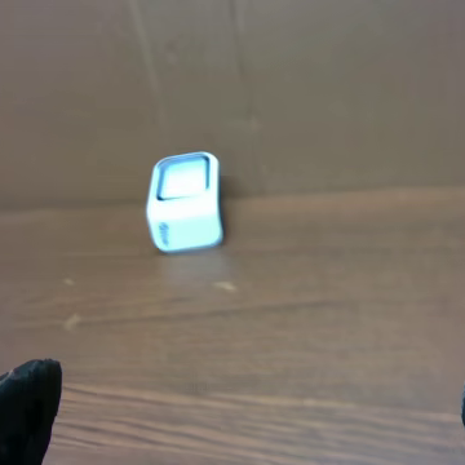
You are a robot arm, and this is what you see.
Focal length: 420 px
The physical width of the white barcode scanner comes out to nine centimetres.
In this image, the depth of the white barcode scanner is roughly fifty-four centimetres.
